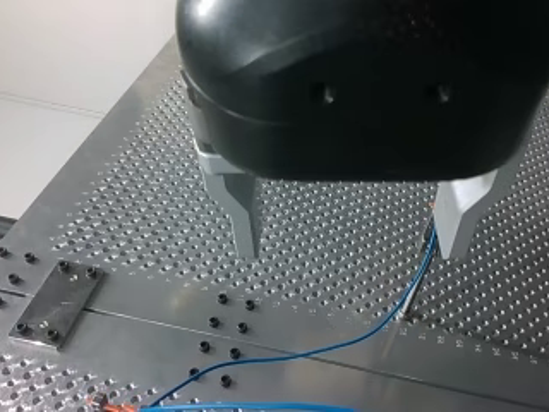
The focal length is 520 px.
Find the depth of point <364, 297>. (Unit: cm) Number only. 57.7
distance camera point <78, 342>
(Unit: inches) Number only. 20.2
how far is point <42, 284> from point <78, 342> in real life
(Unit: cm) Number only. 8.5
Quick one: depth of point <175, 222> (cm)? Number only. 64.1
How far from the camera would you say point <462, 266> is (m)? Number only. 0.623
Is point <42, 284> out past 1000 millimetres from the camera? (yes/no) No
